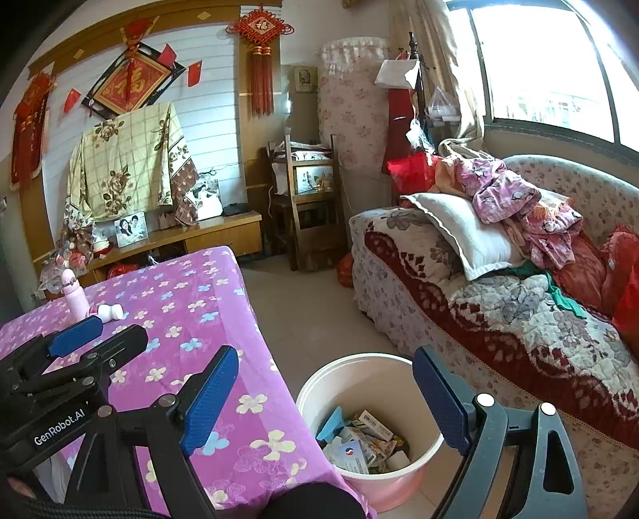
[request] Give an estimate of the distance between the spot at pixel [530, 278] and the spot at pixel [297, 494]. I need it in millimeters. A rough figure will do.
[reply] 774
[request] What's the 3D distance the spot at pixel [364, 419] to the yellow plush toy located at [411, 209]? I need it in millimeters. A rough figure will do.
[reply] no yellow plush toy visible
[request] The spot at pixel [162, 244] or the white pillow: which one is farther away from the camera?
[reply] spot at pixel [162, 244]
